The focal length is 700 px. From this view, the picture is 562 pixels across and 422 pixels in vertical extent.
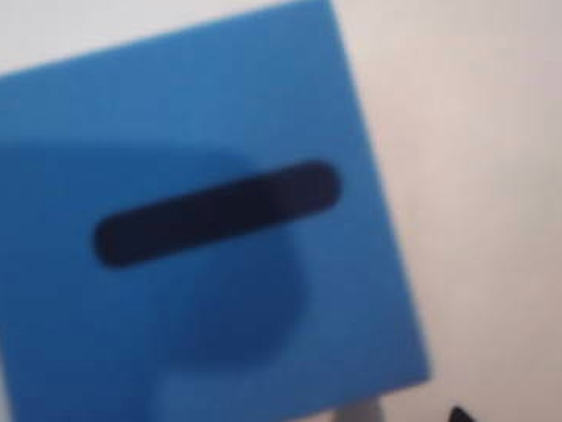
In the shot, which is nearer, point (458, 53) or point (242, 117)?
point (242, 117)

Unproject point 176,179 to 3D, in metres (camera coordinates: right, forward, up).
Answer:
(-0.013, 0.087, 0.004)

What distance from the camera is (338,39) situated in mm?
88

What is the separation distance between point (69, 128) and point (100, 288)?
0.065 feet

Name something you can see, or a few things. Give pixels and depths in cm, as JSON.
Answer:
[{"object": "blue block", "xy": [184, 257], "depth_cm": 8.7}]

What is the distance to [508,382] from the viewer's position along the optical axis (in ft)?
0.471

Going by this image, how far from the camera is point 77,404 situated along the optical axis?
86 millimetres

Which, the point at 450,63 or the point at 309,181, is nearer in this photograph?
the point at 309,181

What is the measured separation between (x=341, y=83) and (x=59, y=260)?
41 millimetres

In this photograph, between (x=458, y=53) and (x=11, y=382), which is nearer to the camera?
(x=11, y=382)

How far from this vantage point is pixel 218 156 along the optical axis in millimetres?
87

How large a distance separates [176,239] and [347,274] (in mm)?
22

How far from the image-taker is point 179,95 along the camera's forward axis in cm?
8.6

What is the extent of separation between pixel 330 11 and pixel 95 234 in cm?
4.0

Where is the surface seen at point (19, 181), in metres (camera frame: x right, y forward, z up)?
(-0.031, 0.084, 0.004)

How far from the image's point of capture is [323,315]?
89mm

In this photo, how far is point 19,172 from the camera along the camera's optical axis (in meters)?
0.084

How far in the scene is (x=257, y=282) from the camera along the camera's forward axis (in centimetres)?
8.8
